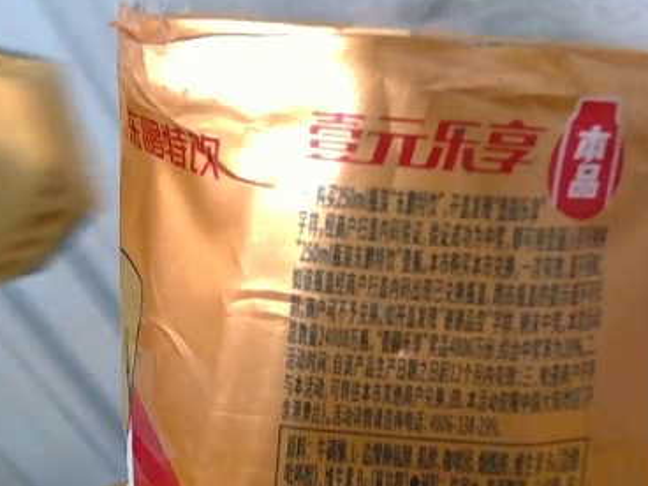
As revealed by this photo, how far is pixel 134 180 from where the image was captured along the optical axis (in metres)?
0.064

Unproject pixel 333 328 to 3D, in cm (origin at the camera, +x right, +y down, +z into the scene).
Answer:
(0.1, 0.7, 5.5)

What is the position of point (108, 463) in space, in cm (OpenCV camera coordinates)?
(-25.0, 25.8, 82.3)

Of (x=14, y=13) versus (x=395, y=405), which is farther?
(x=14, y=13)

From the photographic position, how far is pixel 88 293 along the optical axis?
2.473 feet

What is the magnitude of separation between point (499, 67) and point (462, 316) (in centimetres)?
1.9

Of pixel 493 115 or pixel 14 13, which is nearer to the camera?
pixel 493 115

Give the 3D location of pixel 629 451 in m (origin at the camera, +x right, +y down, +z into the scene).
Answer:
(0.026, 0.018, 0.057)

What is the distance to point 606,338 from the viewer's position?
56 mm

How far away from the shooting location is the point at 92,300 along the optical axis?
757 mm

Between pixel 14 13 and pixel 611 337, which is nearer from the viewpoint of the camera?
pixel 611 337

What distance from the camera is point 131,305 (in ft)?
0.219

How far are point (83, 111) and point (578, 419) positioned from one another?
2.304 ft

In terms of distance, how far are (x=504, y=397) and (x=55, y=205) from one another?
0.110 metres

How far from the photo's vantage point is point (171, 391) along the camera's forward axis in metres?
0.061

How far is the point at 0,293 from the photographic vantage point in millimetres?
712

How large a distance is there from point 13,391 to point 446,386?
78.2 cm

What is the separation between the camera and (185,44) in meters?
0.058

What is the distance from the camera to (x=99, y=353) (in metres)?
0.779

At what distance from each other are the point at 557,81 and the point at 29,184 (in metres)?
0.106

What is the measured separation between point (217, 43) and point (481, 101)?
0.070 ft
